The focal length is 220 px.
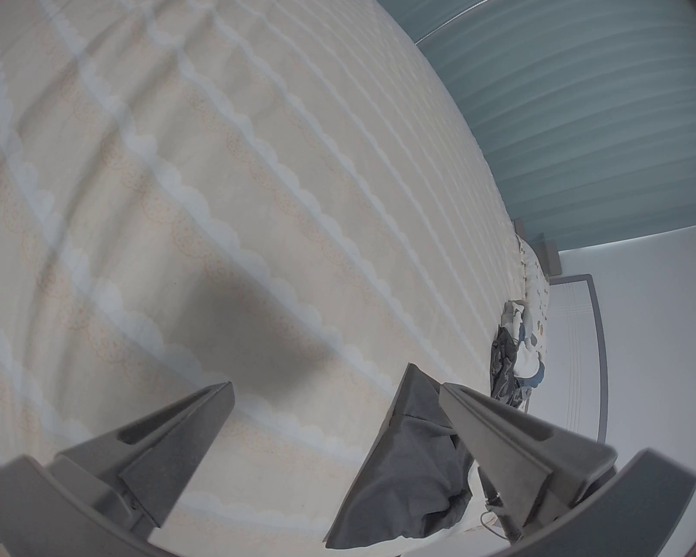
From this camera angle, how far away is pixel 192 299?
0.116 meters

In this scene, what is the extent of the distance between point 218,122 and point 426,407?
0.358 m

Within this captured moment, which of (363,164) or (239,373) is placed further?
(363,164)

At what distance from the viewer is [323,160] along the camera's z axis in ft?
0.667

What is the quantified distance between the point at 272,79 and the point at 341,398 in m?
0.312

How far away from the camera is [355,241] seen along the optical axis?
21.8 cm

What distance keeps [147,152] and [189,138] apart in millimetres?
31

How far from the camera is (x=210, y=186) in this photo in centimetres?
13.0

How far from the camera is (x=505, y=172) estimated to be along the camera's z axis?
120.5 centimetres

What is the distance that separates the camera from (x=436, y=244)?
0.341 metres

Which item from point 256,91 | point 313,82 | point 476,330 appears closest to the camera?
point 256,91

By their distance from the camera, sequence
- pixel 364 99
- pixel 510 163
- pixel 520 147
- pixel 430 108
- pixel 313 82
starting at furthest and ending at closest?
pixel 510 163
pixel 520 147
pixel 430 108
pixel 364 99
pixel 313 82

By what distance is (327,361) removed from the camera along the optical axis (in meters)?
0.178

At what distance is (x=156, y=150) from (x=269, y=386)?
177 millimetres

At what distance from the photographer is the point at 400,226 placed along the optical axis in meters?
0.275

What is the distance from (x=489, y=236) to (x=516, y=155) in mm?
983

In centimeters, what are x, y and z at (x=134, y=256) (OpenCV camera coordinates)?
(-11.9, -1.2, 9.4)

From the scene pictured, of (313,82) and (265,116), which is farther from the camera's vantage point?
(313,82)

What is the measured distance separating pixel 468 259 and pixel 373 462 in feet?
1.358

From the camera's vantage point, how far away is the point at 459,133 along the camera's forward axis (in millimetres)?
672

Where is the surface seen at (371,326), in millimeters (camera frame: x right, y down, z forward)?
(23, 47, 218)

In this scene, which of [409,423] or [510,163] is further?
[510,163]

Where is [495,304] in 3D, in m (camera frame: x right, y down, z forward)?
(0.415, 0.073, 0.568)
